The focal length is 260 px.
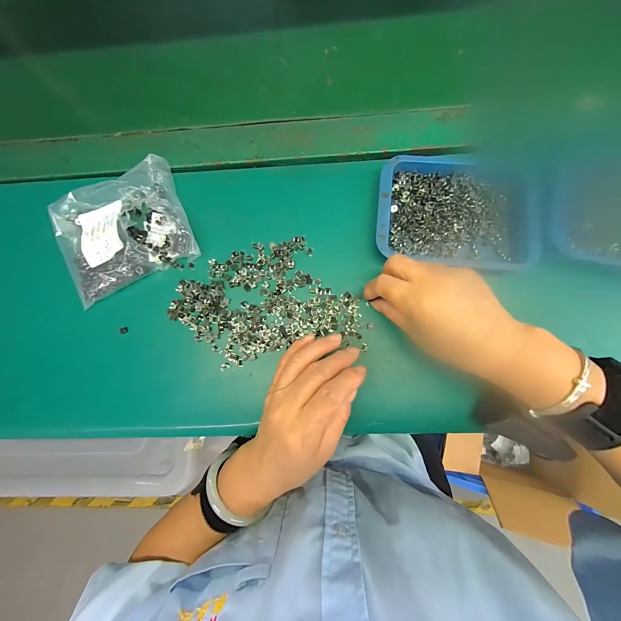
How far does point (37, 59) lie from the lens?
694 mm

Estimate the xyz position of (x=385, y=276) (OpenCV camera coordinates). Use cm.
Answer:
(6.7, -3.0, 23.2)

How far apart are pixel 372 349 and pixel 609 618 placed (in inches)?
9.77

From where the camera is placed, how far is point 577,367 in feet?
0.60

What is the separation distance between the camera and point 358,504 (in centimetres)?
25.2

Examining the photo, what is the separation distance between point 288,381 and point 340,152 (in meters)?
0.27

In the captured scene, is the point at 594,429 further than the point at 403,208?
No

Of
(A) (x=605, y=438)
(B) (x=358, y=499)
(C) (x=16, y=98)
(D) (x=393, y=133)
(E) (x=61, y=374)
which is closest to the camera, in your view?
(A) (x=605, y=438)

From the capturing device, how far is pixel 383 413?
262 millimetres

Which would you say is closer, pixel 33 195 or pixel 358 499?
pixel 358 499

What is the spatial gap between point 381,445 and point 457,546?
19.4 centimetres

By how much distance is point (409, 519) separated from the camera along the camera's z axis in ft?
0.73

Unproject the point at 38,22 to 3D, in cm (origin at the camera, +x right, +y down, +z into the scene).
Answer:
(-69.6, -73.7, 66.7)

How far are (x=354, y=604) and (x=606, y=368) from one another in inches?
9.24

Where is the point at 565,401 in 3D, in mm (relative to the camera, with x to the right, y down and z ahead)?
(179, 63, 182)

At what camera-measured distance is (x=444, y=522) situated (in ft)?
0.72

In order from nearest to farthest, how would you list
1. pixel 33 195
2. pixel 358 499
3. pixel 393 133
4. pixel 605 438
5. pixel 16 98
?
pixel 605 438 → pixel 358 499 → pixel 393 133 → pixel 33 195 → pixel 16 98

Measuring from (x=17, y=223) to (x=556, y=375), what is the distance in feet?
3.18

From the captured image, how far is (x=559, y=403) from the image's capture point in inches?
7.20

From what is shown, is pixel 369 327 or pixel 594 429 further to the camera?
pixel 369 327

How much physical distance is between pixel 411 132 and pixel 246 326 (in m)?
0.29

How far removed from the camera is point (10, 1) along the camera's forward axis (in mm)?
600

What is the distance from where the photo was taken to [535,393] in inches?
7.39
